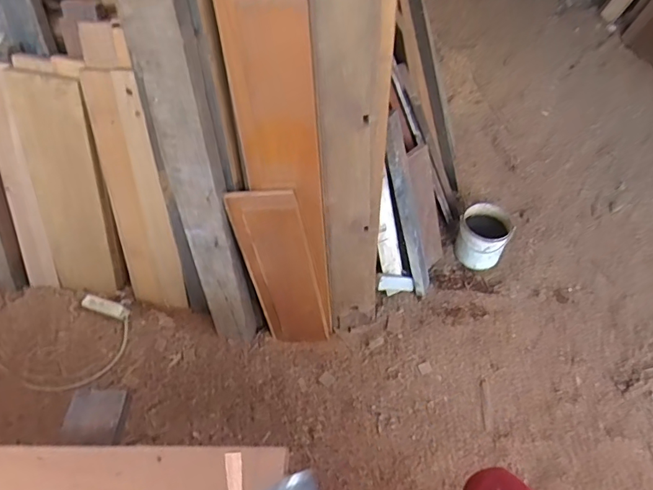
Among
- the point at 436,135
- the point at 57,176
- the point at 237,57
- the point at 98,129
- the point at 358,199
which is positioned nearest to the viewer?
the point at 237,57

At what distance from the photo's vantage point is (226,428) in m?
1.39

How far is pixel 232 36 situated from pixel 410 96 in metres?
0.65

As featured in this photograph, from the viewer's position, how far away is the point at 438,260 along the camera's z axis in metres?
1.72

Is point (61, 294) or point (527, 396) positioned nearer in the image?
point (527, 396)

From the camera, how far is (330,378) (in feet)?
4.84

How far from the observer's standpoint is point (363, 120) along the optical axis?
1066 mm

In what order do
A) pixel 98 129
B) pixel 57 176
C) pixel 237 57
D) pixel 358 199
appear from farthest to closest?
pixel 57 176
pixel 98 129
pixel 358 199
pixel 237 57

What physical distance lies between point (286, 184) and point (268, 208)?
0.278 feet

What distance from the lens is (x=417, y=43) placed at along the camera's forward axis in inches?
56.90

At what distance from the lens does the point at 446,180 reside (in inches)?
69.12

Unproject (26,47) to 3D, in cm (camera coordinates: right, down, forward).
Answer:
(-81.7, -54.1, 133.9)

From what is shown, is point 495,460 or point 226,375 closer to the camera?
point 495,460

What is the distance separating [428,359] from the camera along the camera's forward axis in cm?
149.7

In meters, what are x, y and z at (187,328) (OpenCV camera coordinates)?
(-0.465, 0.281, 1.613)

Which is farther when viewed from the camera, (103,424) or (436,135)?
(436,135)

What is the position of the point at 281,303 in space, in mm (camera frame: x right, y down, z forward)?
(-131, 176, 1415)

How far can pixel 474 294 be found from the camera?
1646mm

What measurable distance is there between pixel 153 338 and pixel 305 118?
0.96 meters

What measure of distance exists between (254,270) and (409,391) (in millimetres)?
606

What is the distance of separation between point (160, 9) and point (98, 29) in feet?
1.60

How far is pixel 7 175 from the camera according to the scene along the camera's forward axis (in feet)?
4.99

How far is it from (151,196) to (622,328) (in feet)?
5.22
